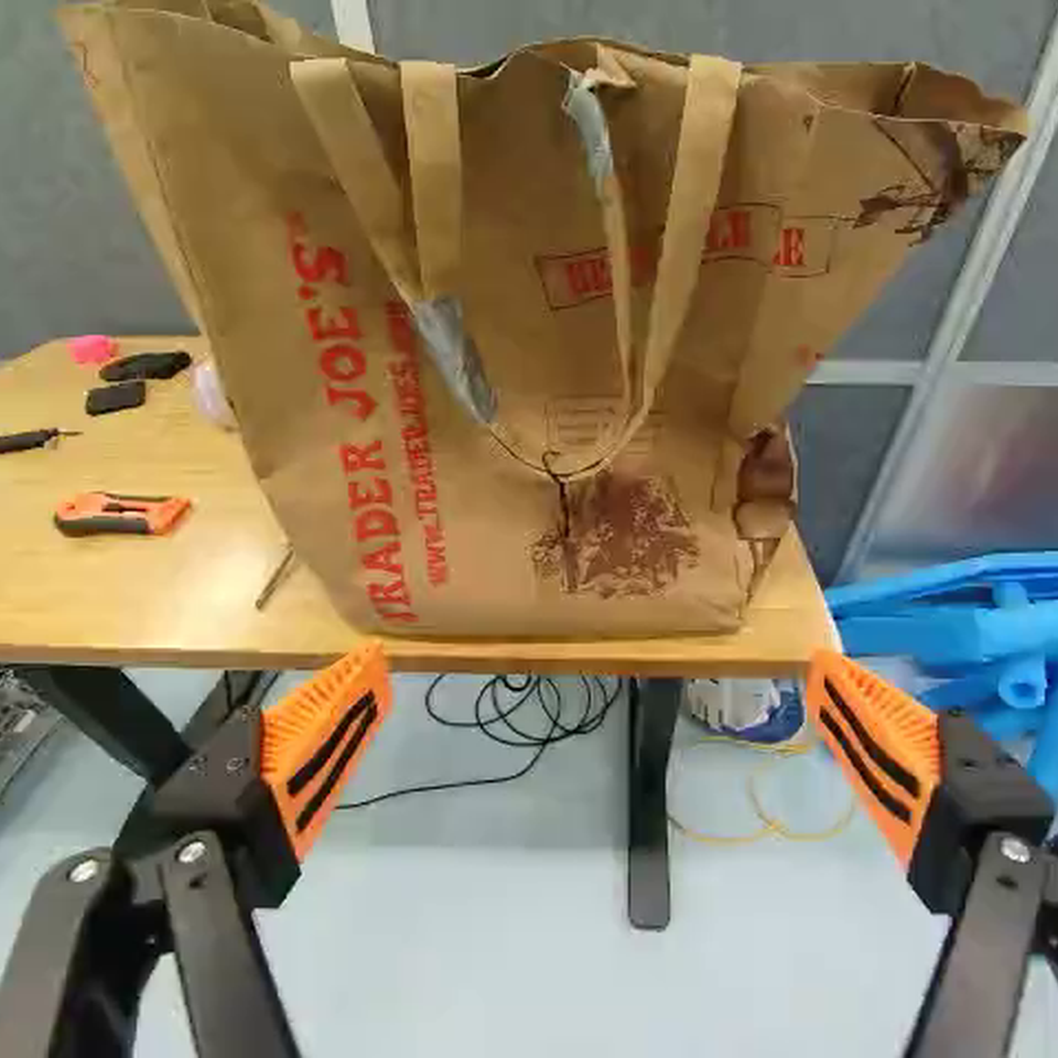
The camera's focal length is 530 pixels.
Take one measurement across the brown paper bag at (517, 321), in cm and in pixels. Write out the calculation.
Actual span ≈ 31.6 cm
Edges: (487, 637), (544, 43)
Apparent span = √((544 − 487)² + (637 − 43)²) = 597 px
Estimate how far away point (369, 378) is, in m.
0.302
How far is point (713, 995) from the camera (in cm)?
77.8
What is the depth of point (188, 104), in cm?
20.8
